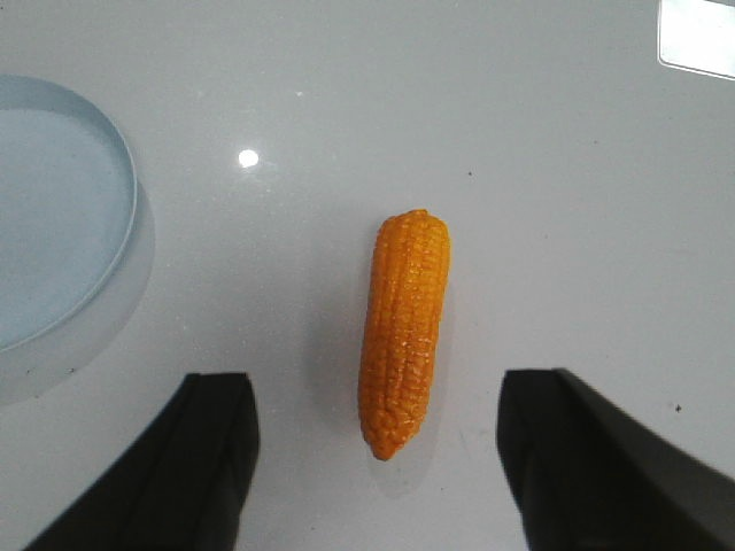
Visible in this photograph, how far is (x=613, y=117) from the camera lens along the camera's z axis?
0.40 meters

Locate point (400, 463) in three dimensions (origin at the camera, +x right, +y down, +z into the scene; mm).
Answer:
(20, 110, 311)

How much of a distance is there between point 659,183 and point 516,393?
34.0 cm

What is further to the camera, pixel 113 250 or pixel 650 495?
pixel 113 250

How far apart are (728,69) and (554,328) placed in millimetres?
257

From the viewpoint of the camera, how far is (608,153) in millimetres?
392

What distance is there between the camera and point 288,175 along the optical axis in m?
0.37

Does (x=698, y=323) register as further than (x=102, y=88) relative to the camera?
No

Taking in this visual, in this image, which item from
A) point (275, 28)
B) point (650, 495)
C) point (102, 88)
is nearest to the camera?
point (650, 495)

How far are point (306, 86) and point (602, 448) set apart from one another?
35.3 cm

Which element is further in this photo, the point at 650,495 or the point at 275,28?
the point at 275,28

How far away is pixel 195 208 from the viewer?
0.36m

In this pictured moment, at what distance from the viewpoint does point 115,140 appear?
36.2 centimetres

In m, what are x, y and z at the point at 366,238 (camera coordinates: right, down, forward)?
(0.002, -0.015, 0.358)

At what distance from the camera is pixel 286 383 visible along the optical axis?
0.32 meters

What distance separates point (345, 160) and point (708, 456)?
27.9 cm

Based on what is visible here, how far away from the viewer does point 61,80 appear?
385 mm

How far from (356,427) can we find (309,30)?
0.924 feet

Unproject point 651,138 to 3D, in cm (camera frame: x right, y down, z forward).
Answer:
(20.1, -8.7, 39.9)

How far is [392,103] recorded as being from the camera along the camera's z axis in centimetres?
39.6

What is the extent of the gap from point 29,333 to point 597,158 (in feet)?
1.22

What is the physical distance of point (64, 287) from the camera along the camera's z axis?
1.091 ft

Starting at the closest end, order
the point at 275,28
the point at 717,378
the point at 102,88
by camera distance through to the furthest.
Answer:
the point at 717,378, the point at 102,88, the point at 275,28
